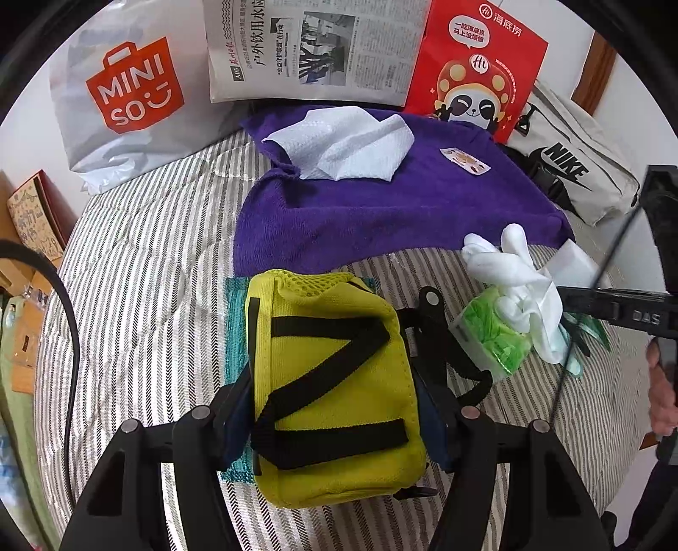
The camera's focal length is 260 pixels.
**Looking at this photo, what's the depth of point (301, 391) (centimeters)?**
9.0 centimeters

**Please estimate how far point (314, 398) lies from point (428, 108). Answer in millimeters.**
395 millimeters

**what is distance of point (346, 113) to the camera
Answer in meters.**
0.197 meters

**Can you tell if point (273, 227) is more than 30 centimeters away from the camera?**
No

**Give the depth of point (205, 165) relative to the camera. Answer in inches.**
9.2 inches

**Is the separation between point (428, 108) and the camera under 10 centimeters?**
No

